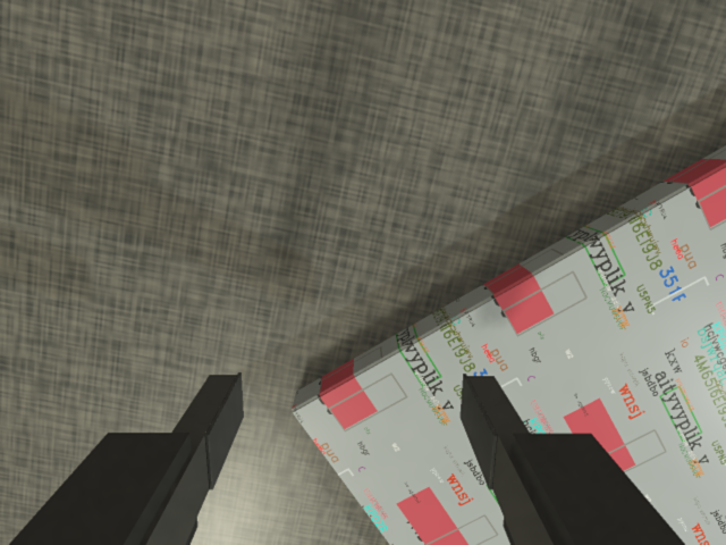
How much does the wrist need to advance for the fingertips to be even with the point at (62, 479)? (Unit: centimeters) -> 3.7 centimeters.
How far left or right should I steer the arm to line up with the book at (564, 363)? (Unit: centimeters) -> Right: 7.7 centimeters.
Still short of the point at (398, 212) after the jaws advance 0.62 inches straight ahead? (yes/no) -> Yes.
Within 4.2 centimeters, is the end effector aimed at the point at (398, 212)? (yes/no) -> No.
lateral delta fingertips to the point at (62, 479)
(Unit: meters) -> Left: 0.123 meters.
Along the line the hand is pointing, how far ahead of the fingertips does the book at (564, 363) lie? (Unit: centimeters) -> 2.1 centimeters.
